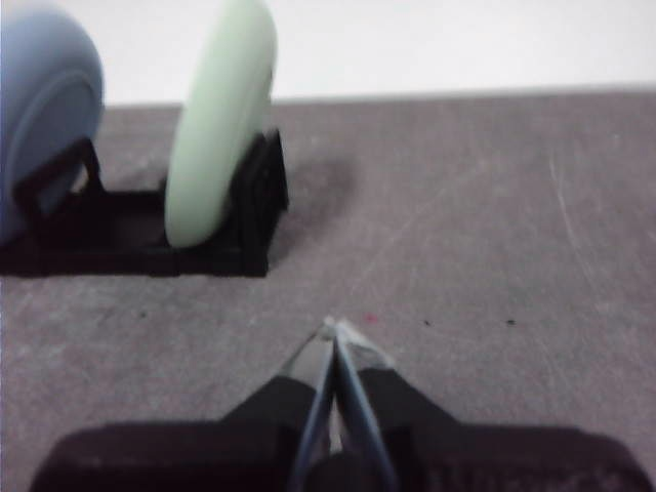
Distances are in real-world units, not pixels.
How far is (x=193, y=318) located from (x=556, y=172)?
374 mm

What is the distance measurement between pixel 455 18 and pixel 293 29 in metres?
0.24

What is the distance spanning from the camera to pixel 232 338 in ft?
0.99

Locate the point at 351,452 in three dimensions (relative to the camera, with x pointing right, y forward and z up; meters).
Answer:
(0.003, 0.097, -0.044)

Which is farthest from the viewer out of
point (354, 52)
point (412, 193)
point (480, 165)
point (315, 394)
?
point (354, 52)

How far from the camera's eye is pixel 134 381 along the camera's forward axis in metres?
0.28

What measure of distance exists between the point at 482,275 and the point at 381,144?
27.3 cm

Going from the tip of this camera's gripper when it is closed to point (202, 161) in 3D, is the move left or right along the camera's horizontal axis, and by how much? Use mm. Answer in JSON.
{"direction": "left", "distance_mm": 79}

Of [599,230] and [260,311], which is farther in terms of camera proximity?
[599,230]

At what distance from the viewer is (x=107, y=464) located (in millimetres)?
52

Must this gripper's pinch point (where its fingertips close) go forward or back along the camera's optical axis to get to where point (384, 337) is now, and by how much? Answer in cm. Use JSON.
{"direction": "forward", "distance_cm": 15.9}

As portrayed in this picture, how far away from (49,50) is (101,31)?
474 mm

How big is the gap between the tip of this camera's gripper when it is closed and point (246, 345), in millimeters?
175

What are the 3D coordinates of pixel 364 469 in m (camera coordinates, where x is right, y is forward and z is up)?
(0.005, 0.085, -0.041)

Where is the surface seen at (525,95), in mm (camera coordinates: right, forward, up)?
(279, 687, 220)

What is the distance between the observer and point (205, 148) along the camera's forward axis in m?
0.27

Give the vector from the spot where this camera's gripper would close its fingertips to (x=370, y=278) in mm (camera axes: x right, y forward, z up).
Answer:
(26, 210, 1)

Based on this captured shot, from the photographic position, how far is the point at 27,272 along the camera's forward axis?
368 millimetres

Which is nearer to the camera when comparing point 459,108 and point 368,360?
point 368,360

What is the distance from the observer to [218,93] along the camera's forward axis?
10.35 inches

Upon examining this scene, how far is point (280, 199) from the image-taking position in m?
0.43

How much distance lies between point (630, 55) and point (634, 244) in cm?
46.8

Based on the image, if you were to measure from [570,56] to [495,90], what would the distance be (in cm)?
11.2

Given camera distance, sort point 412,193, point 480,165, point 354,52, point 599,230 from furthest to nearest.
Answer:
point 354,52, point 480,165, point 412,193, point 599,230

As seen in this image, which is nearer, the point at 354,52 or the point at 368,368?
the point at 368,368

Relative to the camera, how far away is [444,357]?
276 mm

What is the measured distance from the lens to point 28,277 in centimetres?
37.1
